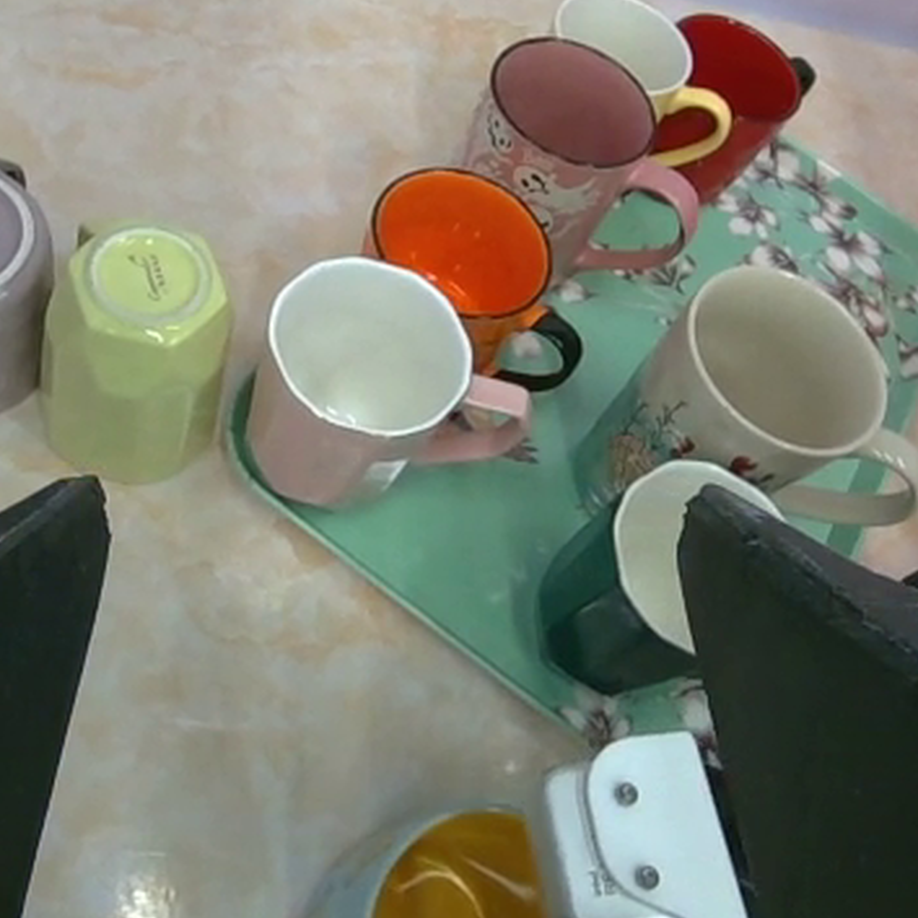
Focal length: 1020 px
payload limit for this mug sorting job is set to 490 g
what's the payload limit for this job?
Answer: the payload limit is 490 g.
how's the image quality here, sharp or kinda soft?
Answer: a bit soft, but clear enough
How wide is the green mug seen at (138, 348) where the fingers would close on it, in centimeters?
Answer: 7.3 cm
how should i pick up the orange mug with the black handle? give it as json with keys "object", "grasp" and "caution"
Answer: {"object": "orange mug", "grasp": "grip the black handle or pinch the rim gently", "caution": "avoid knocking the pink mugs next to it"}
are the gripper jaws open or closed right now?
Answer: they're open
